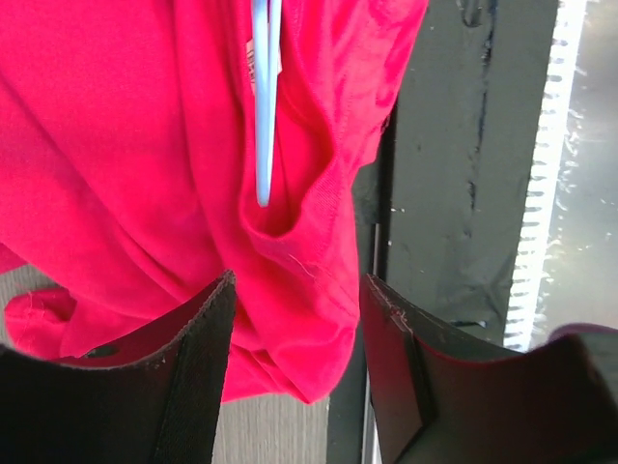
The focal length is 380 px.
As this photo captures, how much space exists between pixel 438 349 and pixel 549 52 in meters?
0.26

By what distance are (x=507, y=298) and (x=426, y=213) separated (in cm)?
9.8

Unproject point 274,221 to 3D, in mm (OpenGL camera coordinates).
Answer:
(-16, 6, -170)

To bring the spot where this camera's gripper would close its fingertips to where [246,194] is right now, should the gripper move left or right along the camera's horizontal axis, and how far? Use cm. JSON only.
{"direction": "left", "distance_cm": 2.4}

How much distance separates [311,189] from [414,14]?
0.441ft

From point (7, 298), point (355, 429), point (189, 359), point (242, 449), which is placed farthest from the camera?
point (355, 429)

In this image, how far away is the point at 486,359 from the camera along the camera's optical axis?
66 millimetres

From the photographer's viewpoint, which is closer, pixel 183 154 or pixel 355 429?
pixel 183 154

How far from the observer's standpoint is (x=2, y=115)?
0.500 feet

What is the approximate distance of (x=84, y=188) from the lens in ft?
0.55

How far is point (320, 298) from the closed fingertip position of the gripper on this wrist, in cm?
4.3

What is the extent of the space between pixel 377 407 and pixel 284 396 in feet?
0.54

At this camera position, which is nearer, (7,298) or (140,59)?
(140,59)

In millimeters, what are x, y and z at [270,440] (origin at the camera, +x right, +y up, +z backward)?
(-28, -147, -269)

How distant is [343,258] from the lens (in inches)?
7.68

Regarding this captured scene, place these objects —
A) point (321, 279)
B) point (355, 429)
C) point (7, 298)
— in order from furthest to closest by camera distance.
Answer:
point (355, 429) > point (7, 298) > point (321, 279)

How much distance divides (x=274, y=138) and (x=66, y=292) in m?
0.14

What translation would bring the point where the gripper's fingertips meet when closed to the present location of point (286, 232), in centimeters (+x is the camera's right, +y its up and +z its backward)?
(-0.7, 1.9, -2.0)

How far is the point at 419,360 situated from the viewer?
7.5 centimetres

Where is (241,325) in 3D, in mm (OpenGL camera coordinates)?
(-36, -48, -201)

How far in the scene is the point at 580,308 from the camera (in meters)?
0.30

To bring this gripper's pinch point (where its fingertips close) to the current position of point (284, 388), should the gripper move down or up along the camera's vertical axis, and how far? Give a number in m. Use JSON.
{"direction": "down", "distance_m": 0.070}

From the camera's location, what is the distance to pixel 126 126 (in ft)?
0.54

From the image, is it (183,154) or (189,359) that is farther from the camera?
(183,154)

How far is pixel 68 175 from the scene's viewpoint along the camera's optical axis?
0.16 m

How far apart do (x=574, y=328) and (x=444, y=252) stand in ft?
0.48

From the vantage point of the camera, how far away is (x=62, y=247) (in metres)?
0.17
